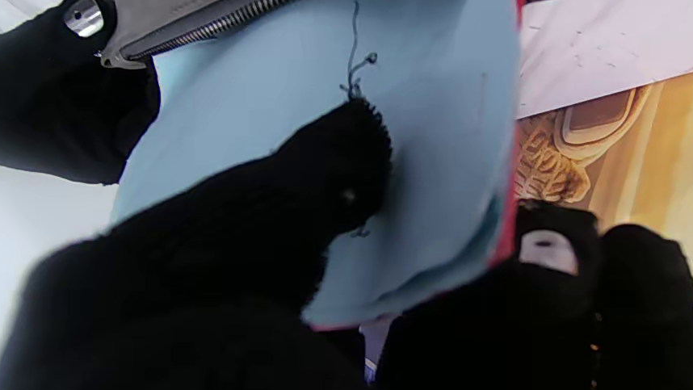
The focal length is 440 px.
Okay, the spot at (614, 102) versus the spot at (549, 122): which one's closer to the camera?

the spot at (614, 102)

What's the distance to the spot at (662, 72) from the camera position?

41.8 cm

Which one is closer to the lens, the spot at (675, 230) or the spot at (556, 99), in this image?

the spot at (675, 230)

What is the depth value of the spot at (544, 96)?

52.4 cm

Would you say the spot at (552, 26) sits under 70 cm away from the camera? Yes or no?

yes

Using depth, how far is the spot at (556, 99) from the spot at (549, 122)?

8.7 cm

